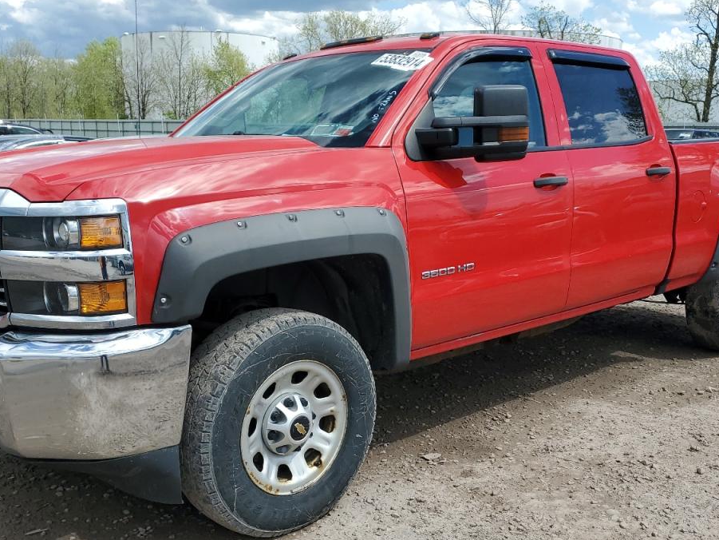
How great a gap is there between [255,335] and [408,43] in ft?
6.00

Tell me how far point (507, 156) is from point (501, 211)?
258 mm

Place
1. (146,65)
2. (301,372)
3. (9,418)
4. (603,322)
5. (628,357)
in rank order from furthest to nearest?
(146,65), (603,322), (628,357), (301,372), (9,418)

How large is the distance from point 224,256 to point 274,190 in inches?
14.6

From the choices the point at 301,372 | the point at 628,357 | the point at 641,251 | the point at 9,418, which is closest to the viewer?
the point at 9,418

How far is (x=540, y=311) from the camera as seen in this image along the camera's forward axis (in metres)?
4.22

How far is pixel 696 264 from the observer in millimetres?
5235

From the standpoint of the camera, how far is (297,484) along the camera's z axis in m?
3.17

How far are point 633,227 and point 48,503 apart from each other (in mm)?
3340

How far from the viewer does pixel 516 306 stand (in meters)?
4.04

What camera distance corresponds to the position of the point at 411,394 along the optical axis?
195 inches

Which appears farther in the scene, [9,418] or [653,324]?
[653,324]

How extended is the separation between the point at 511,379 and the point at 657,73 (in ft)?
143

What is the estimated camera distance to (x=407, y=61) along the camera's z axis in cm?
384

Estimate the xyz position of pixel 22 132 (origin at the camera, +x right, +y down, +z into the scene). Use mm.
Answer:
(-6159, -2515, 14854)

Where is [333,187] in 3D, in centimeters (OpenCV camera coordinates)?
(-10, -33, 322)

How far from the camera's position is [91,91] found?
6227 centimetres

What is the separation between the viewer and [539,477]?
12.3 feet

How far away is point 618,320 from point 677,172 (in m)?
2.32

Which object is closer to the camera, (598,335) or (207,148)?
(207,148)

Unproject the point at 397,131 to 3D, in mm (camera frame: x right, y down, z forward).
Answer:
(162, -597, 3523)

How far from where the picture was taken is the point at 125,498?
355cm
